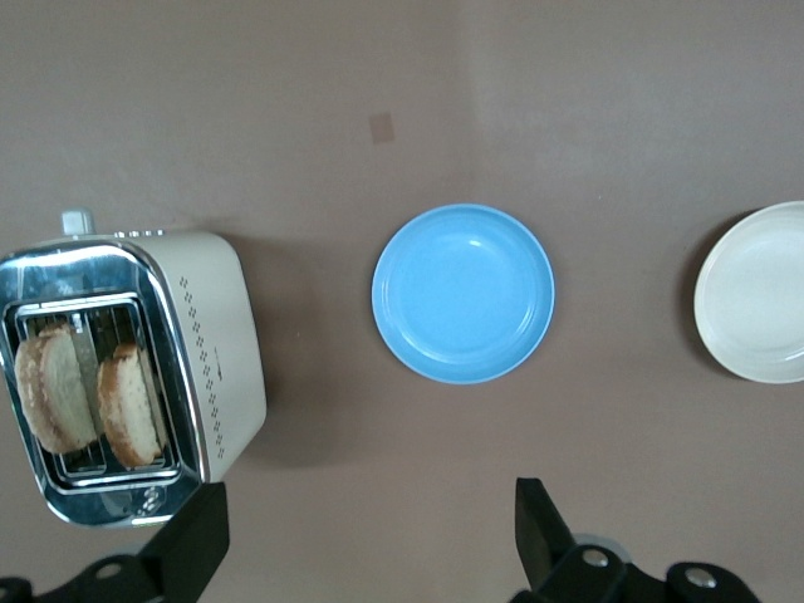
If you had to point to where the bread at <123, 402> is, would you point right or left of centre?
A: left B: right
A
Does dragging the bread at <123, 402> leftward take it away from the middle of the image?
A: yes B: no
A
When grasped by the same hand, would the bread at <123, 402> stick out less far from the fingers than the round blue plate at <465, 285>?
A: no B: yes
B
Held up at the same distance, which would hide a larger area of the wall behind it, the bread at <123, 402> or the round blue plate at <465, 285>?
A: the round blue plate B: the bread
A
